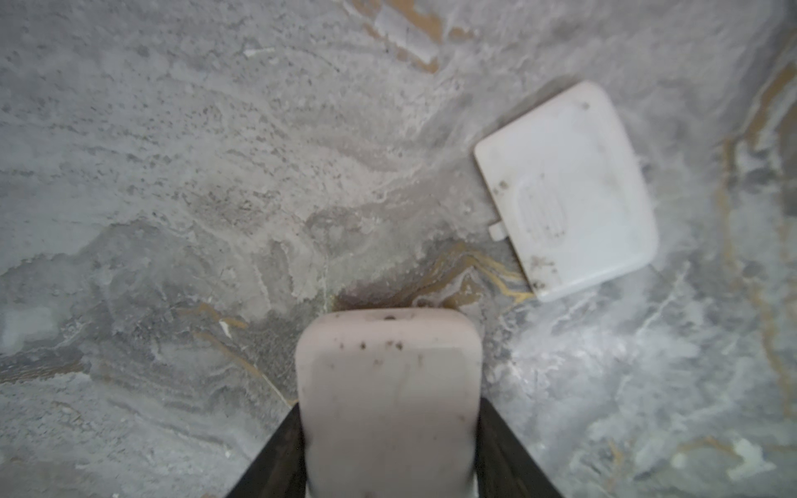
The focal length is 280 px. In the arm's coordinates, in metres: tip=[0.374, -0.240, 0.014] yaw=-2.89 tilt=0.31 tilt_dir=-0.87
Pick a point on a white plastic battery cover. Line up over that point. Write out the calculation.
White plastic battery cover: at (557, 163)
Spot straight below the gripper: (387, 418)
Error right in the image ≈ 0.045 m
Error up in the image ≈ 0.076 m
Image right, in the arm's axes = (cos(yaw), sin(yaw)) = (cos(-2.89), sin(-2.89)) = (-0.969, -0.249)
Image up, in the arm's axes = (-sin(yaw), cos(yaw)) = (0.249, -0.969)
Move = error right × image right + error up × image up = 0.045 × (-0.969, -0.249) + 0.076 × (0.249, -0.969) = (-0.025, -0.085) m
New position = tip + move = (0.374, -0.240) + (-0.025, -0.085) = (0.349, -0.325) m
Length of the move = √((-0.025)² + (-0.085)²) = 0.089 m
Lined up before moving (within 0.02 m)? 0.089 ≥ 0.02, so no
